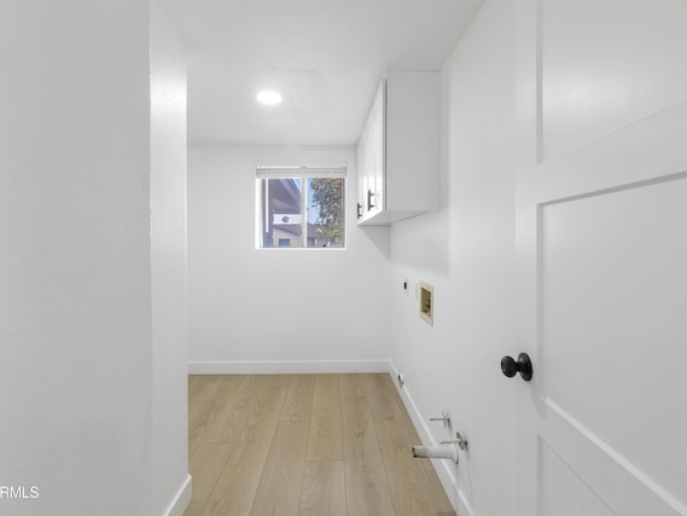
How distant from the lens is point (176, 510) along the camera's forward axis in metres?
1.64

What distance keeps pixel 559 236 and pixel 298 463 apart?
1930mm

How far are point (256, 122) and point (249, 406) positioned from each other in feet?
7.50

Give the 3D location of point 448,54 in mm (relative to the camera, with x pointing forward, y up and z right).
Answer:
(1857, 1047, 541)

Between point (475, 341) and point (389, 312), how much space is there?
206 cm

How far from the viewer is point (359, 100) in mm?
2461

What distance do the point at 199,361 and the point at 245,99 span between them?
8.24 ft

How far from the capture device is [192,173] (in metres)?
3.53

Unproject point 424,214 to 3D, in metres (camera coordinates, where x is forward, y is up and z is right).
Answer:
(2.30, 0.28, 0.52)

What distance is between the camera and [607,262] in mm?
642

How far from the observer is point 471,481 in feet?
5.09

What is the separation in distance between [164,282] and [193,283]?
6.88ft

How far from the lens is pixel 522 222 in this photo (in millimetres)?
957

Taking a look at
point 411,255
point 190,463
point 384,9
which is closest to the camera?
point 384,9

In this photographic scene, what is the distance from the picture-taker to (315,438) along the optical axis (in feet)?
7.73

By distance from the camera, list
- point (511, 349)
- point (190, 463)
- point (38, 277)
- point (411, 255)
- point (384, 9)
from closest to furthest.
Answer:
point (38, 277), point (511, 349), point (384, 9), point (190, 463), point (411, 255)

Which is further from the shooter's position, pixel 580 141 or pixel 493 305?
pixel 493 305

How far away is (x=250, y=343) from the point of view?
3.58m

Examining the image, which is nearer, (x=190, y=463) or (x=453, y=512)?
(x=453, y=512)

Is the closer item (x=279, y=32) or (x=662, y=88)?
(x=662, y=88)

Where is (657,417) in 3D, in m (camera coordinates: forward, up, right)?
(0.54, -0.24, 0.47)

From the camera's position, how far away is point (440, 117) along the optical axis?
201 cm

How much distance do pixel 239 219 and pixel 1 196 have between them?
3030mm
